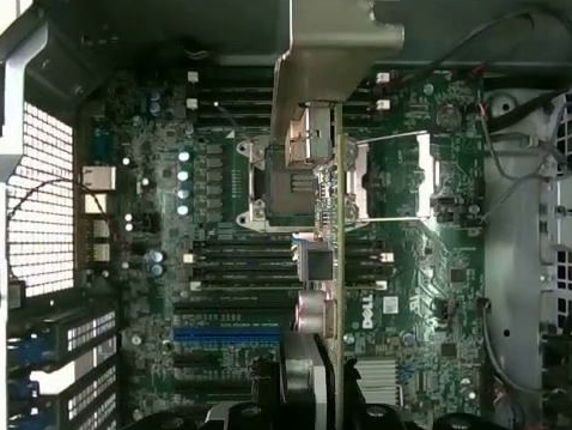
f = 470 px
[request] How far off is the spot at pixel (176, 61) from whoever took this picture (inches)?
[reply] The camera is 14.1 inches from the spot at pixel (176, 61).
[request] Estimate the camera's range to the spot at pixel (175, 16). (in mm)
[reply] It's 286 millimeters away.
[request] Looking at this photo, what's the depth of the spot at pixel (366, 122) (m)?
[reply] Roughly 0.370 meters.
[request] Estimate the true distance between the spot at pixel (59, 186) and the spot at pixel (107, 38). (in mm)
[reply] roughly 101 millimeters
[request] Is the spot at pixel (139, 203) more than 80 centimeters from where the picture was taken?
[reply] no
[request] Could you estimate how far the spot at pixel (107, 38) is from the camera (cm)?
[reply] Close to 31.0 centimeters.
